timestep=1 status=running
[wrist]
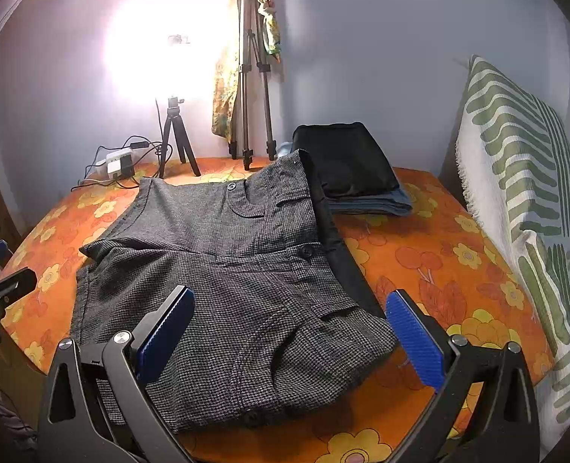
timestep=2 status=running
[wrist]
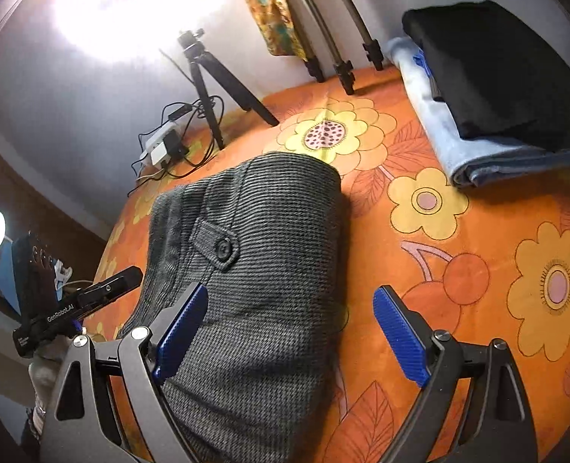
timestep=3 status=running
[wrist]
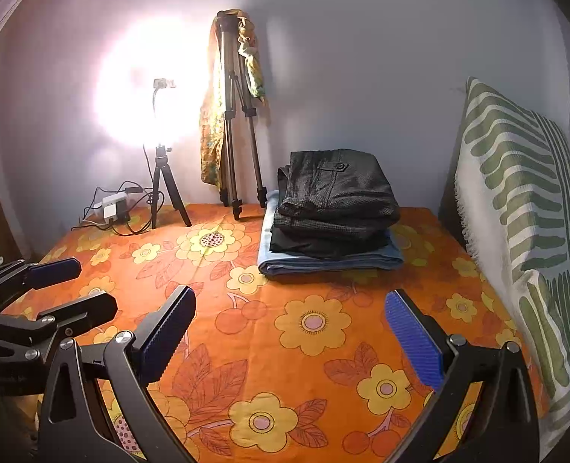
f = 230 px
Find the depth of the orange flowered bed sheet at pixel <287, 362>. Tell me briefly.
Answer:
Roughly 10in.
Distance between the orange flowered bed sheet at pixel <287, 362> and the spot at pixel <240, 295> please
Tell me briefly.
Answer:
Straight line: 5in.
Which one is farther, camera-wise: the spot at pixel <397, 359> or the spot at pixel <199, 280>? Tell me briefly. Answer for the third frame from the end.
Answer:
Probably the spot at pixel <199, 280>.
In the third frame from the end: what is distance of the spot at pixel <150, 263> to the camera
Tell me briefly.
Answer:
About 10in.
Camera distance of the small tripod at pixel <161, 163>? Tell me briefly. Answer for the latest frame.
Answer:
The small tripod at pixel <161, 163> sits about 19in away.
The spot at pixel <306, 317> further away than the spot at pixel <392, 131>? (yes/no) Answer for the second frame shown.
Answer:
no
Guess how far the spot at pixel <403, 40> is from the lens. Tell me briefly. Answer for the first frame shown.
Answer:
Looks like 15in.
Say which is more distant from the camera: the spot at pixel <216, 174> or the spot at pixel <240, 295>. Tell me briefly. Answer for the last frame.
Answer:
The spot at pixel <216, 174> is further away.
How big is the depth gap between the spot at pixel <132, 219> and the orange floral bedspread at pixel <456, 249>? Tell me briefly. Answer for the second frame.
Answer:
That's about 13in.
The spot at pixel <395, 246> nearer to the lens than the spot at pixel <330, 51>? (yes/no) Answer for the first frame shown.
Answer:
yes
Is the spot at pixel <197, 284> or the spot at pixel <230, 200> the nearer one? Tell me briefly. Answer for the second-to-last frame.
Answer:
The spot at pixel <197, 284> is in front.
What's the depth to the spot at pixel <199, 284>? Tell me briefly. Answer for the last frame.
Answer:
15in.
